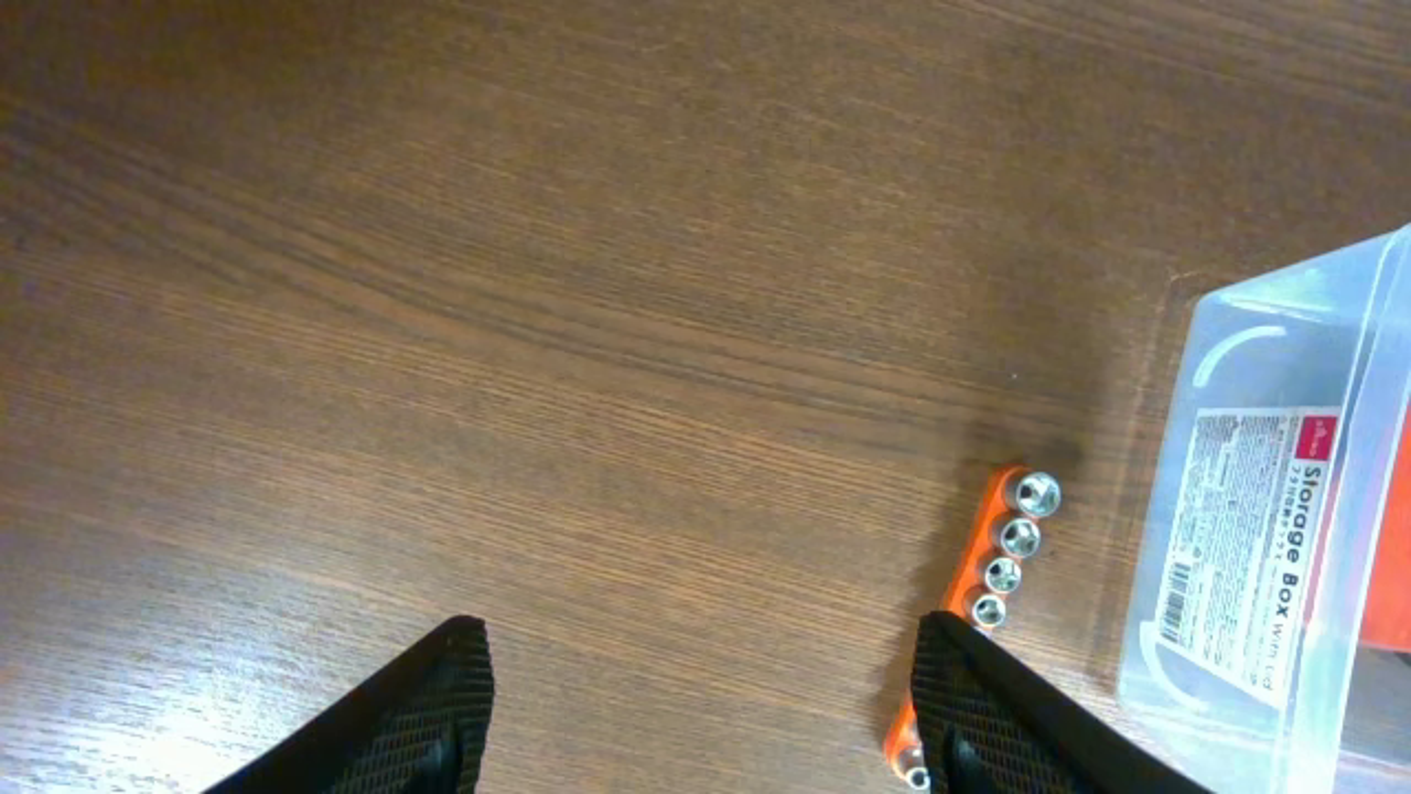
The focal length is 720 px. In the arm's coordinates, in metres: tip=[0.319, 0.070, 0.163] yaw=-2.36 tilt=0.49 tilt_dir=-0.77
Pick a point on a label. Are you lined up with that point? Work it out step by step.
Label: pixel (1246, 521)
Where the gripper would land: (710, 505)
Gap right in the picture ~ 0.173 m
Gap up in the picture ~ 0.000 m
Picture right, in the arm's axes = (cos(yaw), sin(yaw)) = (cos(-2.36), sin(-2.36)) = (-0.710, -0.704)
Picture up, in the arm's axes = (-sin(yaw), cos(yaw)) = (0.704, -0.710)
Move = gap right * picture right + gap up * picture up = 0.173 * (-0.710, -0.704) + 0.000 * (0.704, -0.710) = (-0.123, -0.122) m
New position = tip + move = (0.319, 0.070) + (-0.123, -0.122) = (0.196, -0.052) m
Distance to move = sqrt((-0.123)**2 + (-0.122)**2) = 0.173 m
Lined up (within 0.02 m)? 0.173 >= 0.02, so no
